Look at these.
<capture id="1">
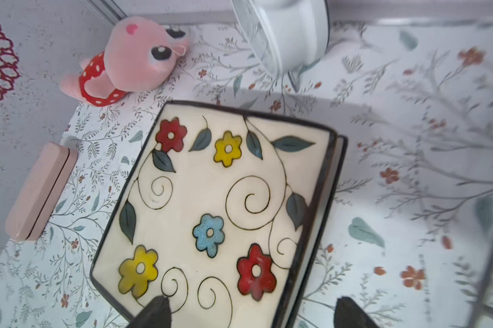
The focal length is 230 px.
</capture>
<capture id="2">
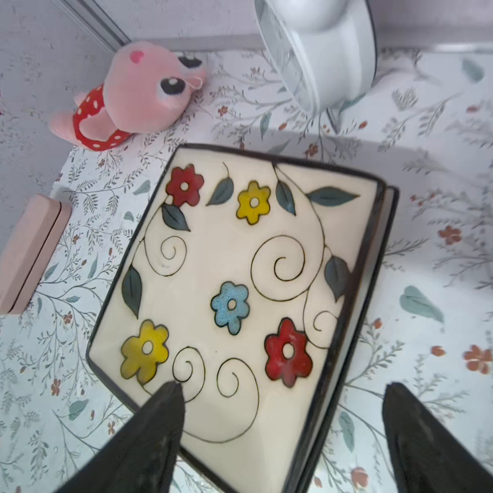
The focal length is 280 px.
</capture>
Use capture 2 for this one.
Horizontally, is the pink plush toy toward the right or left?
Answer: left
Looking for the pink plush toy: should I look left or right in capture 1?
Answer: left
